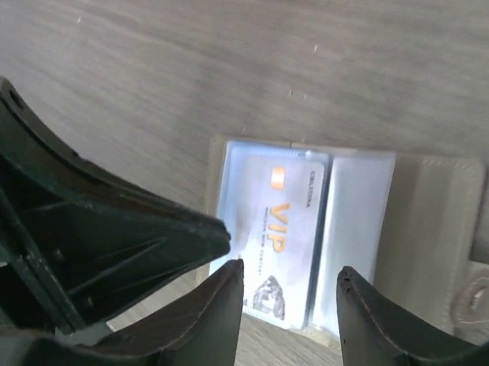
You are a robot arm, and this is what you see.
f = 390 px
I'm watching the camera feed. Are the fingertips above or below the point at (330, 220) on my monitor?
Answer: below
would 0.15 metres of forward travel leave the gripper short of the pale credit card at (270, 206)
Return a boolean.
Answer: false
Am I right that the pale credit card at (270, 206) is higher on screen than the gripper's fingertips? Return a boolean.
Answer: true
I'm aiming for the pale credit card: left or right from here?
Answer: left
